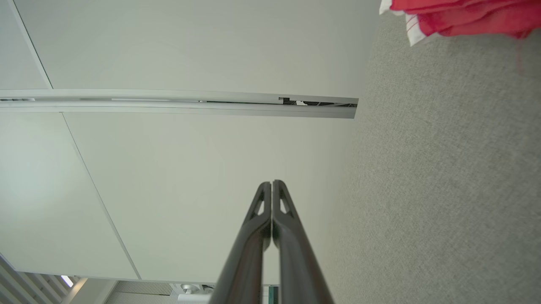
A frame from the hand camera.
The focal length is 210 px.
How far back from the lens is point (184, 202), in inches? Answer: 27.0 inches
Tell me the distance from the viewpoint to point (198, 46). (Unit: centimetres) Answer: 50.1 centimetres
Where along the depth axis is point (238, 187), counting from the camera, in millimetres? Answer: 667 millimetres
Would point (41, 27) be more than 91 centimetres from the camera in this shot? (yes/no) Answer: No
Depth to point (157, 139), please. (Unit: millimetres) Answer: 588 millimetres
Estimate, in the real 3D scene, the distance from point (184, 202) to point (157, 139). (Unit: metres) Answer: 0.220 metres
